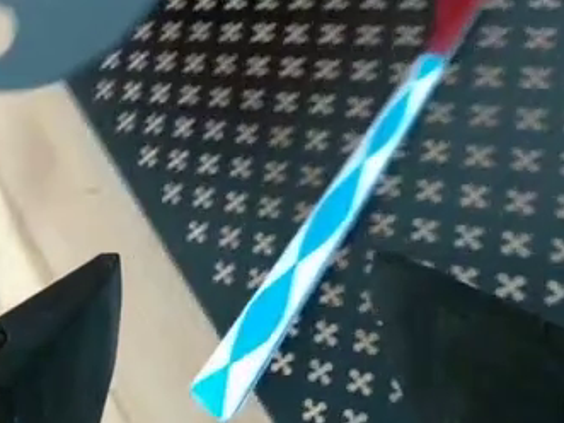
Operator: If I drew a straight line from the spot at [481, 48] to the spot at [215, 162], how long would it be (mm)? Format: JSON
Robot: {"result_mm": 84}
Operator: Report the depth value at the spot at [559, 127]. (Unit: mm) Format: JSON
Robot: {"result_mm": 156}
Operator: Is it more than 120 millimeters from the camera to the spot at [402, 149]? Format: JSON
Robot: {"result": true}
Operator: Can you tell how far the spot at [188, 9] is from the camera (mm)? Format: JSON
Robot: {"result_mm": 186}
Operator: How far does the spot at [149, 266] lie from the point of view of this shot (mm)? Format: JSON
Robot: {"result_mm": 330}
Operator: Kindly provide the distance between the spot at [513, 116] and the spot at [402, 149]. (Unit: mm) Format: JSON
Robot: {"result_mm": 29}
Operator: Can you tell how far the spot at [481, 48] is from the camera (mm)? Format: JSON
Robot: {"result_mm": 162}
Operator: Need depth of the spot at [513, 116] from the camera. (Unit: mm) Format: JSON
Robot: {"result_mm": 159}
